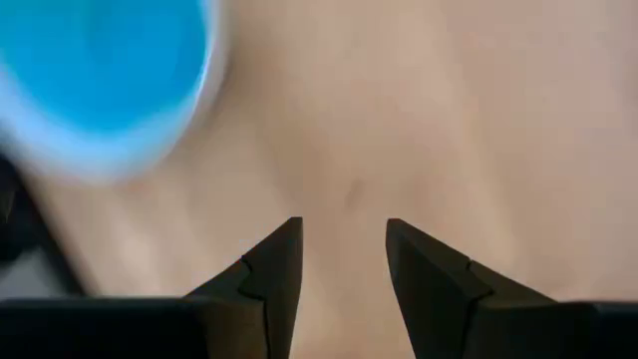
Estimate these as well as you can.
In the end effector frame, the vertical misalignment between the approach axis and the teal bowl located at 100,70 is 4.9 cm up.
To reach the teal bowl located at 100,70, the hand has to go left.
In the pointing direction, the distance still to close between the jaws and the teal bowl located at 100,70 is 13.8 cm.
